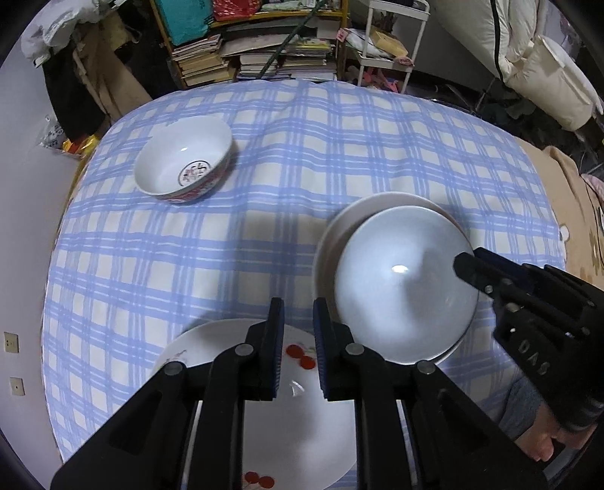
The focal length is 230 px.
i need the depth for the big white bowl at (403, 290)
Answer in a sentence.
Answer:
In camera coordinates, the big white bowl at (403, 290) has a depth of 15.5 centimetres.
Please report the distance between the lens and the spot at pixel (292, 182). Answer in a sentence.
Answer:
Along the camera's viewing axis, the spot at pixel (292, 182) is 23.4 centimetres out.
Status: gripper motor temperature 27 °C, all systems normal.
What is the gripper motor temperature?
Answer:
The gripper motor temperature is 27 °C.
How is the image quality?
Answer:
Fairly clear and evenly lit.
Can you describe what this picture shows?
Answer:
A black gripper is held over a table covered with a blue and white checked cloth, with white dishes set on it and a cluttered room behind.
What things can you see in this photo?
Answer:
There are white bowls and a plate on a checked tablecloth, a black gripper, and shelves with stacked papers or books behind the table.
